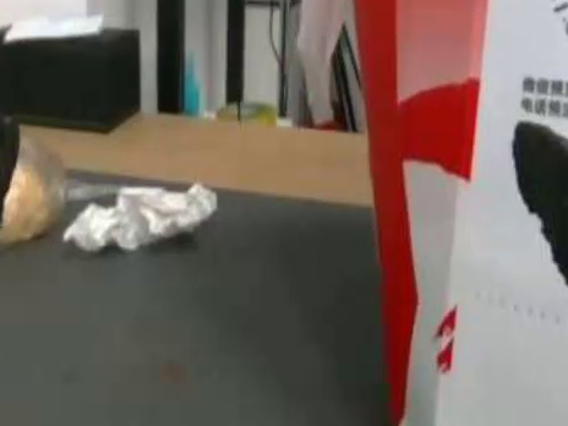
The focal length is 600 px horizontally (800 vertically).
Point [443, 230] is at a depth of 257 millimetres.
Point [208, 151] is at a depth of 727 millimetres.
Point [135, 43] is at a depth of 872 millimetres.
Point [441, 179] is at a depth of 256 millimetres.
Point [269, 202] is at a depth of 605 millimetres.
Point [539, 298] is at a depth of 245 millimetres.
